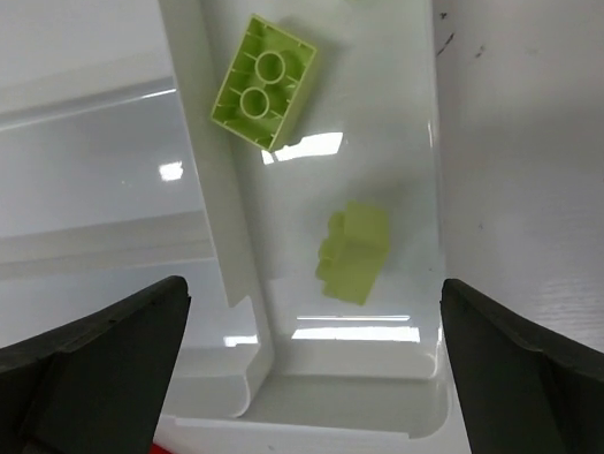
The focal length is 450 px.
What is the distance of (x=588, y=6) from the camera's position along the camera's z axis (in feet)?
0.56

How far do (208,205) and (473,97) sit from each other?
123 millimetres

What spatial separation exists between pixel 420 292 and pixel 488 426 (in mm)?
117

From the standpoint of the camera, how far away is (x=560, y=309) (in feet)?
0.66

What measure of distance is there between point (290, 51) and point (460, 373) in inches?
5.56

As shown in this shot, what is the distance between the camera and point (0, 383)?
70mm

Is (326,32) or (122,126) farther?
(122,126)

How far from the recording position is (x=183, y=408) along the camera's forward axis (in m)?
0.24

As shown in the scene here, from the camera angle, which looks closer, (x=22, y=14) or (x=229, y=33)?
(x=229, y=33)

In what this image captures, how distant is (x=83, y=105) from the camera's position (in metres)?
0.24

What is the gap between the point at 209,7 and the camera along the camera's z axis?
21.0 cm

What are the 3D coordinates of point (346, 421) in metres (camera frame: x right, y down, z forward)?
(0.021, 0.091, 0.209)

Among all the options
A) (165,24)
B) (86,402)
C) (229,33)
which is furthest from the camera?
(229,33)

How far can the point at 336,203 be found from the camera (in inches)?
8.57

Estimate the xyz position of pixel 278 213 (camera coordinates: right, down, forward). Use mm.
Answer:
(-11, -7, 227)

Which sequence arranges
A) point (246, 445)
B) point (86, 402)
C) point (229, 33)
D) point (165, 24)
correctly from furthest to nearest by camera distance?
1. point (246, 445)
2. point (229, 33)
3. point (165, 24)
4. point (86, 402)

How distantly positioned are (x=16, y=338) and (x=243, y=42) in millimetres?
243

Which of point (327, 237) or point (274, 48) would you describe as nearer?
point (274, 48)

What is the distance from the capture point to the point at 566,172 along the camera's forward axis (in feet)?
0.61

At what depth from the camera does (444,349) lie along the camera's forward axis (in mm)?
220

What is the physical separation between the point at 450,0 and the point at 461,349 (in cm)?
14.3

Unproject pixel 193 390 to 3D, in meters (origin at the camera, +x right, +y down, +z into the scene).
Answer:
(-0.061, 0.092, 0.257)

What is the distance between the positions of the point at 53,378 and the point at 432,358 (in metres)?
0.18
